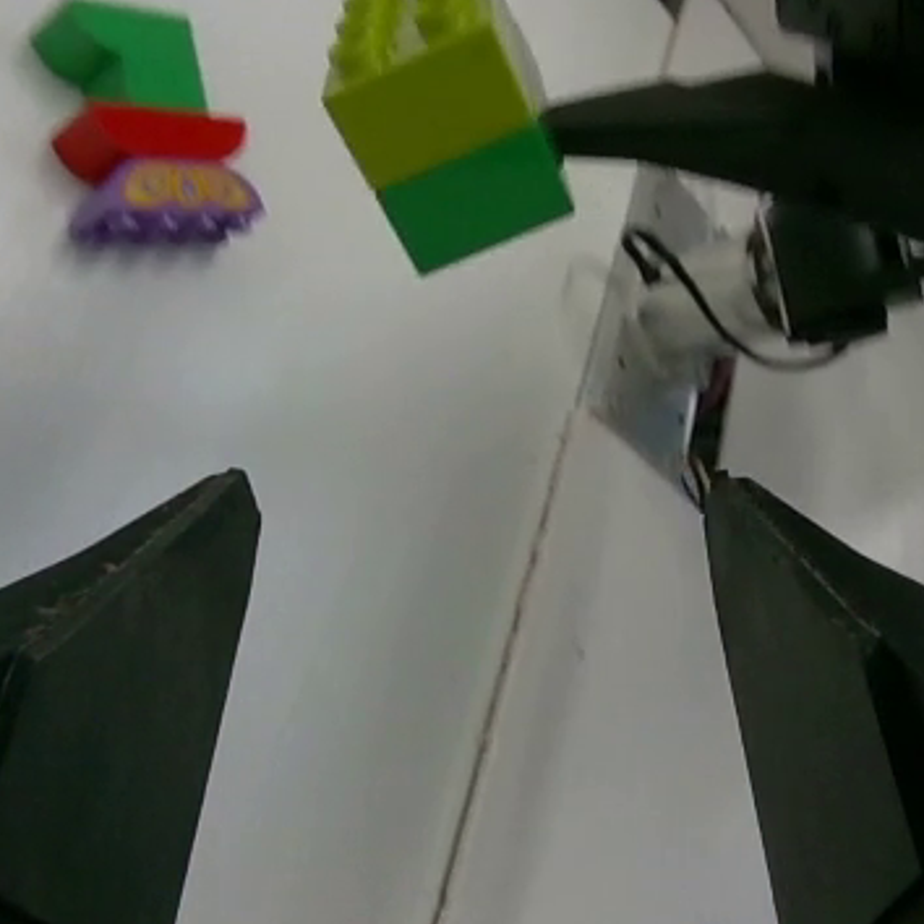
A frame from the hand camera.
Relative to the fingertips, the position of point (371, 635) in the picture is lower.
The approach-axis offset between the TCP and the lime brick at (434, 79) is 2.6 inches.
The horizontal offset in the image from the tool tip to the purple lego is 4.7 inches left.
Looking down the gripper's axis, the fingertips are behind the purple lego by 7.6 inches.
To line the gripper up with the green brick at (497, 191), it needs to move 0.1 inches right.
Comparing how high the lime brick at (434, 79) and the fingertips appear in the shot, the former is higher.
